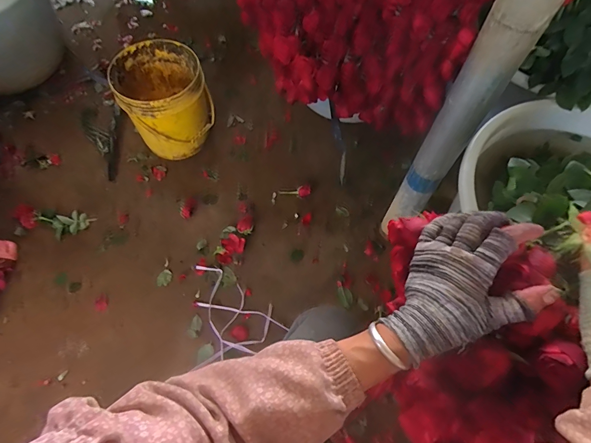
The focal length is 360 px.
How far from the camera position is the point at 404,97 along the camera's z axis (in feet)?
2.219

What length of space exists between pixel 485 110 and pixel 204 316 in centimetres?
78.2

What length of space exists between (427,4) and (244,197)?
69.4cm

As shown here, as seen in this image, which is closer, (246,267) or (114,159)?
(246,267)

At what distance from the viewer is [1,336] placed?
35.13 inches

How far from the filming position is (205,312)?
95.2 cm

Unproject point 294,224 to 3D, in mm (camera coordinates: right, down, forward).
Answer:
(-4, 8, 1080)

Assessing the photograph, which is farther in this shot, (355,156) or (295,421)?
(355,156)

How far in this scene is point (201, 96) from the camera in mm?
1038

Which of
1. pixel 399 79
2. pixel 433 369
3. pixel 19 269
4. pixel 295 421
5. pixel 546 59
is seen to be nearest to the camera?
pixel 295 421

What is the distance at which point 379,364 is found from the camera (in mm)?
317

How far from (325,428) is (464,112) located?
1.781 ft

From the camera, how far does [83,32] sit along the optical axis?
1341 mm

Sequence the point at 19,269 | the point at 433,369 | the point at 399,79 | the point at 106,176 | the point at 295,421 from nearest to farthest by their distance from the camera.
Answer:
the point at 295,421 → the point at 433,369 → the point at 399,79 → the point at 19,269 → the point at 106,176

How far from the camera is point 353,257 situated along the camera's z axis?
1.057 m

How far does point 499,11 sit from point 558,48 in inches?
17.54

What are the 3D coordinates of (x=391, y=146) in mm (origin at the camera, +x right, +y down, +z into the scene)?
(307, -240, 1162)

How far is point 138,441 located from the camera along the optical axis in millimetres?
244

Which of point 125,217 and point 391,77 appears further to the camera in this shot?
point 125,217

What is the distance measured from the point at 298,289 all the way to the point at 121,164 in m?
0.666

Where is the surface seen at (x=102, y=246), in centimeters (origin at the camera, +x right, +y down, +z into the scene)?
(-53.4, 6.8, 100.3)

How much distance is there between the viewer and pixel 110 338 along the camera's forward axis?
94.2 cm

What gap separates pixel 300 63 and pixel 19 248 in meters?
0.872
